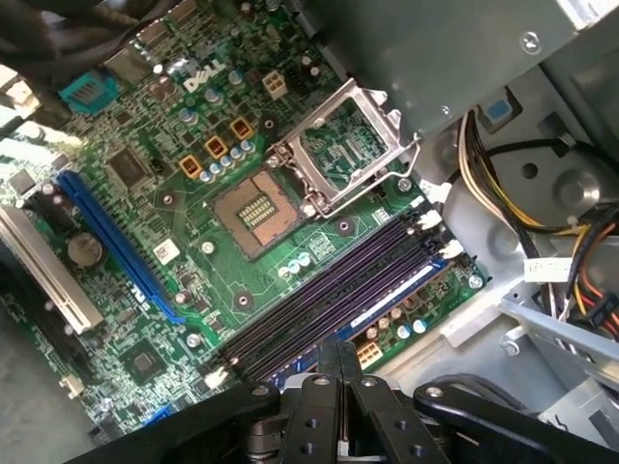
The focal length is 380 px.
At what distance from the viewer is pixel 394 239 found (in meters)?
0.224

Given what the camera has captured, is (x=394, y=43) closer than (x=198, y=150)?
Yes

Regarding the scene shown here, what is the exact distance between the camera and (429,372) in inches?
9.72

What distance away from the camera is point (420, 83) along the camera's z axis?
0.536 ft

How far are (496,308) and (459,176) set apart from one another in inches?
3.34

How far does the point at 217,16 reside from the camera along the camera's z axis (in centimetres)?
22.5

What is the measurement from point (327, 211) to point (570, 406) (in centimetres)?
16.0

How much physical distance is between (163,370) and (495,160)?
0.797ft

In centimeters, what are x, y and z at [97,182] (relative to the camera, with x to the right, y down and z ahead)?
(-12.8, -3.2, 22.9)

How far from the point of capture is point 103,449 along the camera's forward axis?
0.077m

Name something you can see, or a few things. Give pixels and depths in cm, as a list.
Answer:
- open processor socket (334, 149): 22.8 cm
- ram (392, 299): 20.1 cm

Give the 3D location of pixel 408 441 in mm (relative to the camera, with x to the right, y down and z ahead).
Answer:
(21, 44, 81)

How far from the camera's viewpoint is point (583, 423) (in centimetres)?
18.9

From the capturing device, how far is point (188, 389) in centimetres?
23.3

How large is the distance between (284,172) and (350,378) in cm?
13.7

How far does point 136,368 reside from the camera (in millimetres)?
232

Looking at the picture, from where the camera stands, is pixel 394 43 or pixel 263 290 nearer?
pixel 394 43

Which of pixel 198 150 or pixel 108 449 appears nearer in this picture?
pixel 108 449
